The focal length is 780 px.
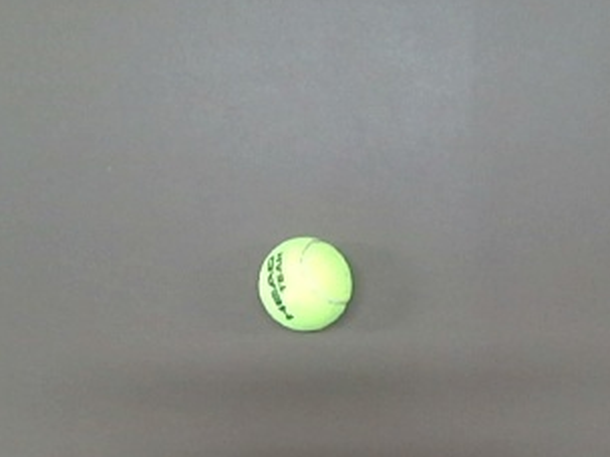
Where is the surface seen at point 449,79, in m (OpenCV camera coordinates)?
(0.106, -0.108, 0.578)

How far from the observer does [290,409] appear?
1.955 ft

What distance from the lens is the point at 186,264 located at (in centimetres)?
59.8

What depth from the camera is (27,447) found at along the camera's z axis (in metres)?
0.613

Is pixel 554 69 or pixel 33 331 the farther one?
pixel 33 331

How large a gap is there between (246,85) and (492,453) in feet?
1.101

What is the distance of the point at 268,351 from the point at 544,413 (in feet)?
0.714

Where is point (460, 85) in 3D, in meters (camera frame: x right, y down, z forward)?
(0.114, -0.103, 0.578)

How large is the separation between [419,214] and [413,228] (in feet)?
0.037

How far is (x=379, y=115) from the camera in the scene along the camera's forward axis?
58.3cm

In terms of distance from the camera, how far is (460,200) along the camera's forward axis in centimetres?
58.1

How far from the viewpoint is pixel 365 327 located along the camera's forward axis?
590mm

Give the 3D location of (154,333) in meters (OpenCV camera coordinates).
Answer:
(-0.116, 0.081, 0.602)

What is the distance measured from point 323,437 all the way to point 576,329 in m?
0.211

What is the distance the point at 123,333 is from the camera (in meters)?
0.604

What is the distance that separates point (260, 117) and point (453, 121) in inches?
5.60

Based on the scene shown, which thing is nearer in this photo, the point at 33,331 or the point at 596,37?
the point at 596,37

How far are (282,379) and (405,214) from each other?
0.157 metres

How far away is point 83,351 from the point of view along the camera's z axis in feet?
1.990

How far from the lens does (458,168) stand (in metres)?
0.580
